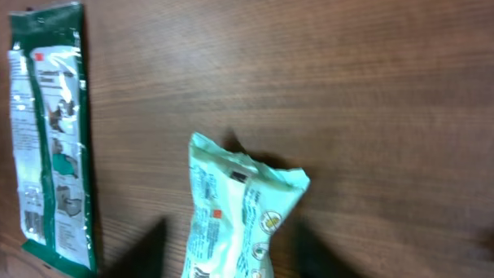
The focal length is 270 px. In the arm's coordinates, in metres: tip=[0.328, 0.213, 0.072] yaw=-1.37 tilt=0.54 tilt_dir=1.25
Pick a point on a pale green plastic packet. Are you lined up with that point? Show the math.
Pale green plastic packet: at (247, 193)
Going straight down, the gripper lands at: (283, 175)
Error right in the image ≈ -0.015 m
Error up in the image ≈ -0.007 m
Image right, in the arm's axes = (cos(yaw), sin(yaw)) = (cos(-1.37), sin(-1.37)) = (0.199, -0.980)
Image up, in the arm's axes = (-sin(yaw), cos(yaw)) = (0.980, 0.199)
Move = error right × image right + error up × image up = -0.015 × (0.199, -0.980) + (-0.007) × (0.980, 0.199) = (-0.010, 0.013) m
Target = tip + move = (0.328, 0.213) + (-0.010, 0.013) = (0.318, 0.226) m
Length of the move = √((-0.010)² + 0.013²) = 0.016 m
Lined up (within 0.02 m)? 0.016 < 0.02, so yes
